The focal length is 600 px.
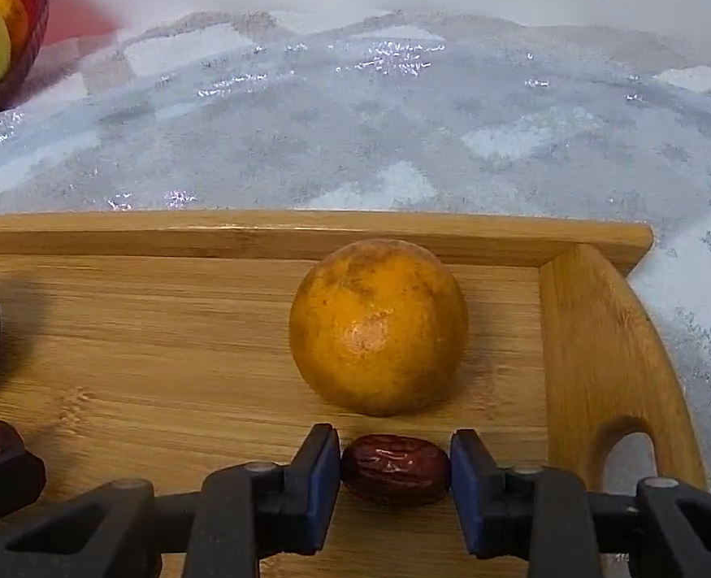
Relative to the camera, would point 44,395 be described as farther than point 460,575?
Yes

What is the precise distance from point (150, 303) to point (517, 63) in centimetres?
27.3

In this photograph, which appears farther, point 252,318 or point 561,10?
point 561,10

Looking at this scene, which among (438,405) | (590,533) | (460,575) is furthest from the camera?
(438,405)

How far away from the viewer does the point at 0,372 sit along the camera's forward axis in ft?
0.702

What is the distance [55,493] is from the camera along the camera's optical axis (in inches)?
7.06

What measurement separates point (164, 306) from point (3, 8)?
1.126 ft

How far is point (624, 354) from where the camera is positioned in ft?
0.548

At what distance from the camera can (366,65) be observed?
371mm

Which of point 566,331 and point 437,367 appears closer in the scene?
point 437,367

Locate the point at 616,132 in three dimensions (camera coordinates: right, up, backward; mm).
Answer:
(143, 87, -304)

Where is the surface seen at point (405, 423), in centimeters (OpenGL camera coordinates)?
(1.5, -4.2, -18.4)

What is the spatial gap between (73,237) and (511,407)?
0.634ft

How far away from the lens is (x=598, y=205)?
260mm

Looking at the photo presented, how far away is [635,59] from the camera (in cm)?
38.5

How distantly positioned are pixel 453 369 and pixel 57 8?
0.578m

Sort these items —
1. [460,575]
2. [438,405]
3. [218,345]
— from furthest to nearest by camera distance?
[218,345]
[438,405]
[460,575]

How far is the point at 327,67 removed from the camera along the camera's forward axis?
373mm

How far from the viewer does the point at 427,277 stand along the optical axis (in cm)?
16.3

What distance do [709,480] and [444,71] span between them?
0.928 ft

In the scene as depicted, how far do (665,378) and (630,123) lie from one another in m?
0.209

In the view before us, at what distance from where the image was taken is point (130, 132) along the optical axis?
13.48 inches

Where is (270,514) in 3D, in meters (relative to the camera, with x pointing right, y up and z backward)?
(-0.014, -0.037, -0.094)
